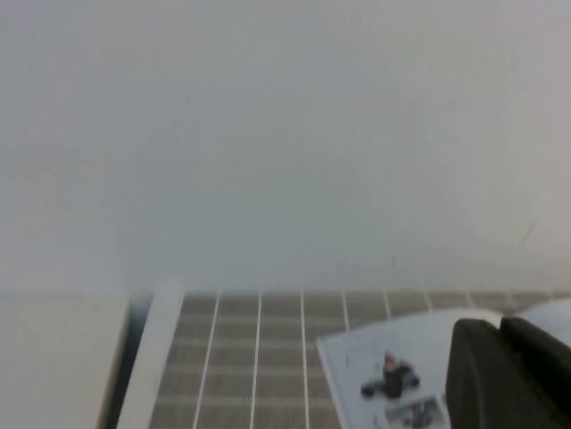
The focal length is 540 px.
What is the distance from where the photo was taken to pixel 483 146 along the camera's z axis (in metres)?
0.56

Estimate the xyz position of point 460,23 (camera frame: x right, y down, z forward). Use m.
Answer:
(0.160, -0.177, 0.485)

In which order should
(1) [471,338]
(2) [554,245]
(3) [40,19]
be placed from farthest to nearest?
(2) [554,245] → (3) [40,19] → (1) [471,338]

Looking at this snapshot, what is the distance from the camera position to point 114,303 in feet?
2.07

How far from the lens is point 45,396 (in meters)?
0.50

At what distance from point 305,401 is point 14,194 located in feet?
1.19

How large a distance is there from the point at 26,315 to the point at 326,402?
35.0cm

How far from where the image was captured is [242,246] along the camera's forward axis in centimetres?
61.9

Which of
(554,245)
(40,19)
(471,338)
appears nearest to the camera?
(471,338)

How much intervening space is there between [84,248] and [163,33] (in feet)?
0.85

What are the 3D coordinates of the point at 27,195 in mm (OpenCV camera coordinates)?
(-265, -28, 565)

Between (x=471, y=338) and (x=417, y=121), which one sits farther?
(x=417, y=121)

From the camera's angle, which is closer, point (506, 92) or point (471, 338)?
point (471, 338)

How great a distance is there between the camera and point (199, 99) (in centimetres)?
51.7

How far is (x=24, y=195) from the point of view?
565mm

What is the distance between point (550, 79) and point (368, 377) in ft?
1.09

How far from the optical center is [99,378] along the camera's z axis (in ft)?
1.72

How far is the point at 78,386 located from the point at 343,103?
0.37 m

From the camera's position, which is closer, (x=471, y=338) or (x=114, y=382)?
(x=471, y=338)

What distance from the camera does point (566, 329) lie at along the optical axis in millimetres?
547

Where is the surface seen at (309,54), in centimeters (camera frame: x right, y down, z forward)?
(2.5, -15.4, 49.8)

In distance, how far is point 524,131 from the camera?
547 mm

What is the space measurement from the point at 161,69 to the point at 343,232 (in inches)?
10.41
